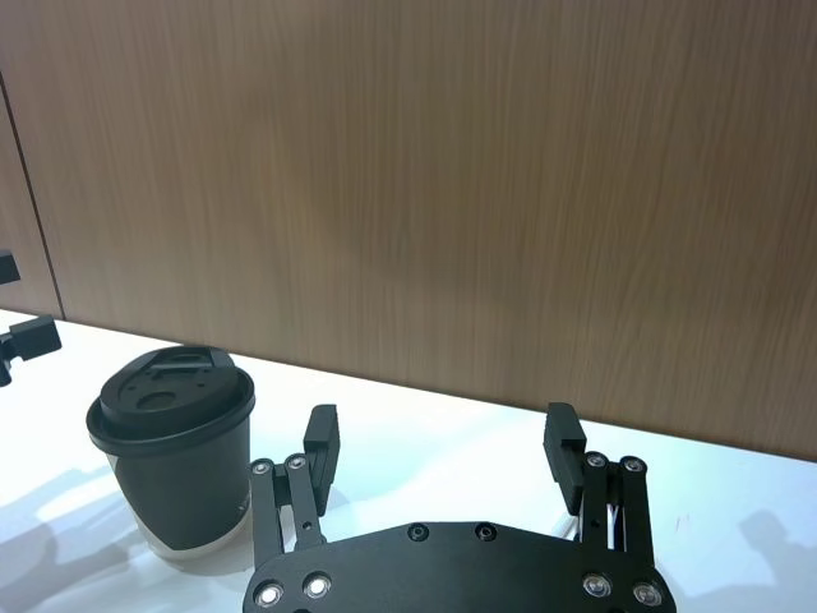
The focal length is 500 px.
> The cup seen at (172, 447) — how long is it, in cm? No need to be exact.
12 cm
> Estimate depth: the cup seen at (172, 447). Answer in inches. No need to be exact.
10 in
